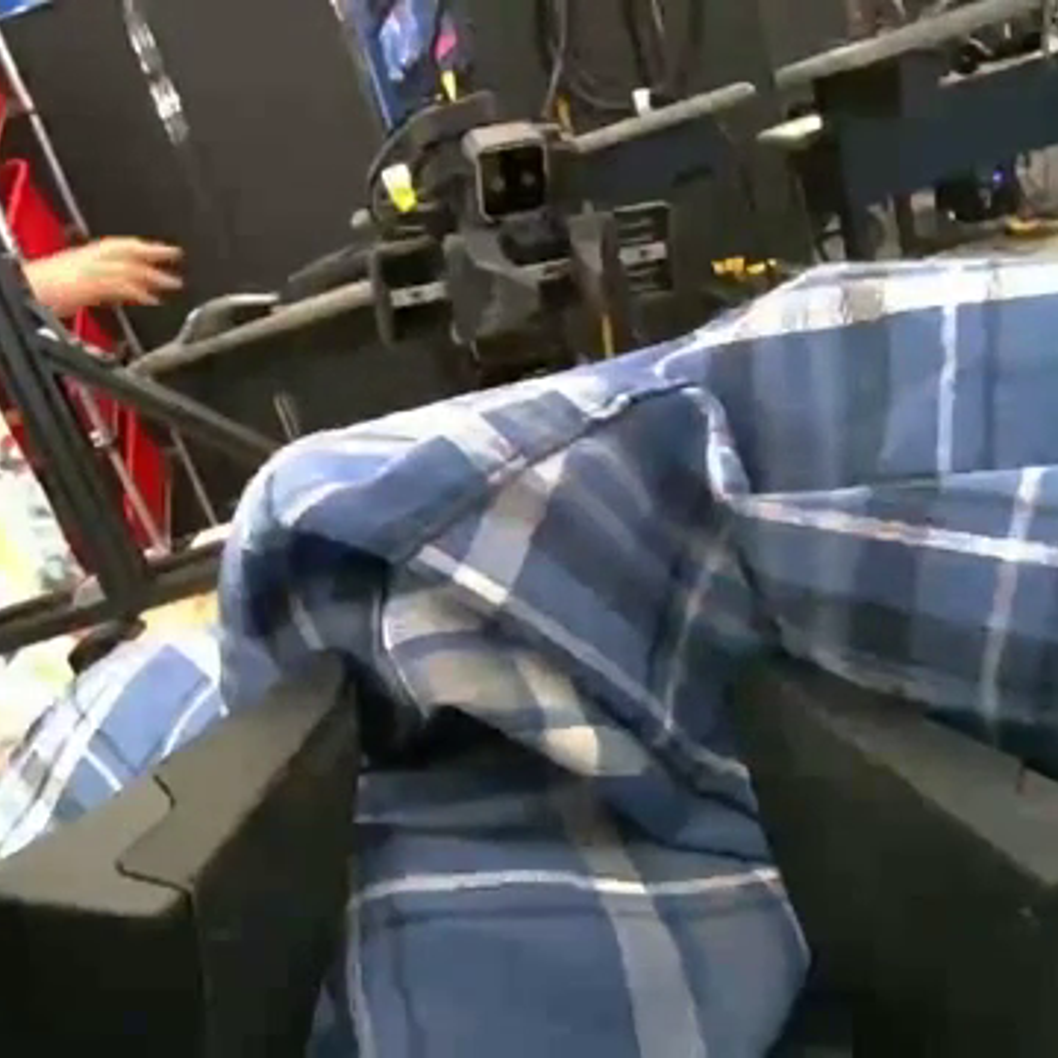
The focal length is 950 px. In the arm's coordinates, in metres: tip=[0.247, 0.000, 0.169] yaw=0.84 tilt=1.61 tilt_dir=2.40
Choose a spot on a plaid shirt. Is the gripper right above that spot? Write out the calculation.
Plaid shirt: pixel (977, 398)
Going straight down, the gripper lands at: (558, 688)
Offset right in the image ≈ 0.049 m
Offset up in the image ≈ -0.003 m
Image right, in the arm's axes = (cos(yaw), sin(yaw)) = (cos(0.84), sin(0.84)) = (0.667, 0.745)
Image up, in the arm's axes = (-sin(yaw), cos(yaw)) = (-0.745, 0.667)
Move = offset right · image right + offset up · image up = 0.049 · (0.667, 0.745) + (-0.003) · (-0.745, 0.667) = (0.035, 0.035) m
Target = tip + move = (0.247, 0.000) + (0.035, 0.035) = (0.282, 0.035) m
Distance to move = √(0.035² + 0.035²) = 0.049 m
Lined up (within 0.02 m)? 0.049 ≥ 0.02, so no
